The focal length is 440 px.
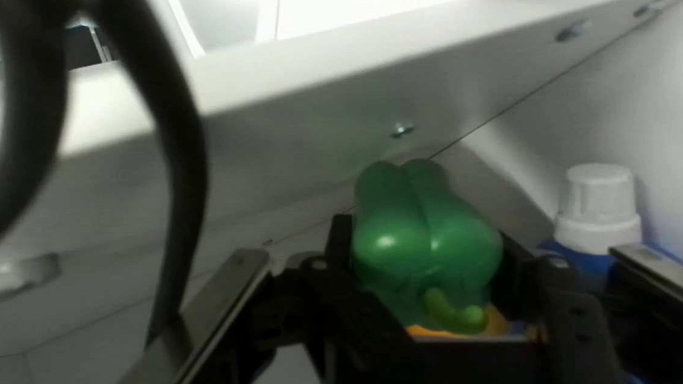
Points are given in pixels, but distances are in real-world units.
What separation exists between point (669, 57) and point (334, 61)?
111 mm

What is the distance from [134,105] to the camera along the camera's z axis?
6.2cm

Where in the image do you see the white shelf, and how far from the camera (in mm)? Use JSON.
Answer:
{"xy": [309, 115], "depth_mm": 91}

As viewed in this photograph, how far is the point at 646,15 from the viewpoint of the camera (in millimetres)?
126

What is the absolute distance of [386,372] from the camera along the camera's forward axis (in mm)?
75

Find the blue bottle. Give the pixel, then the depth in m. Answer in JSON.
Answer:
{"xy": [597, 211], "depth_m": 0.140}

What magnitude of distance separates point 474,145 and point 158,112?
0.172 metres

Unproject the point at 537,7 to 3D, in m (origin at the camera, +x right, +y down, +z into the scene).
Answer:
(0.041, -0.038, 0.093)

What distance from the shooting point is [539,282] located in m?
0.111

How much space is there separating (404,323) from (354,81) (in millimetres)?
81

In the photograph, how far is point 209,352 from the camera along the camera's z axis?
8.8 centimetres

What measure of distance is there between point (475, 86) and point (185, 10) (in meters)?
0.193

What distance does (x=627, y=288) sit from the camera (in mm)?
115

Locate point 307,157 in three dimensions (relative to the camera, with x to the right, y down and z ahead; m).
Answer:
(-0.009, -0.009, 0.122)

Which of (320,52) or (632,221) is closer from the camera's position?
(320,52)

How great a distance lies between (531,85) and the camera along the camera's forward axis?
15.6 centimetres

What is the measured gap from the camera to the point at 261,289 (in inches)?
4.39

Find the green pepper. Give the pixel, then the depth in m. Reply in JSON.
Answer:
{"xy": [417, 229], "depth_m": 0.128}

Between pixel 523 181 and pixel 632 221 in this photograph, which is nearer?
pixel 632 221

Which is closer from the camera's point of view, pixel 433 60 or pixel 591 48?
pixel 433 60
